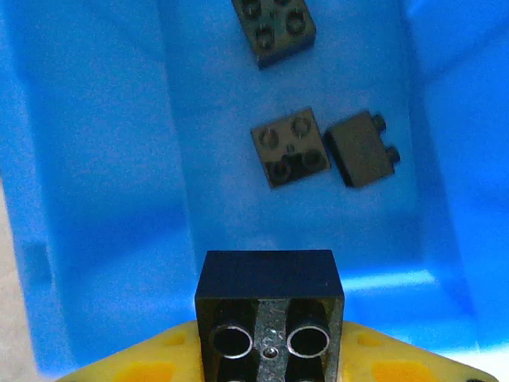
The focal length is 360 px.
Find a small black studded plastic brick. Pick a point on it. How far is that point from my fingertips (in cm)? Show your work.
Where the fingertips would meet: pixel (271, 344), depth ≈ 9.3 cm
Small black studded plastic brick: pixel (274, 16), depth ≈ 17.0 cm
Ahead = object depth - fingertip depth = 17.0 - 9.3 = 7.7 cm
Right of the fingertips ≈ 0.2 cm
Down from the fingertips ≈ -12.6 cm
Distance = √(ahead² + right² + down²) = √(7.7² + 0.2² + (-12.6)²) = 14.8 cm
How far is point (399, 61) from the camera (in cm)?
18.4
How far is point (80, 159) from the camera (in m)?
0.115
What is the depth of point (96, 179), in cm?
12.3
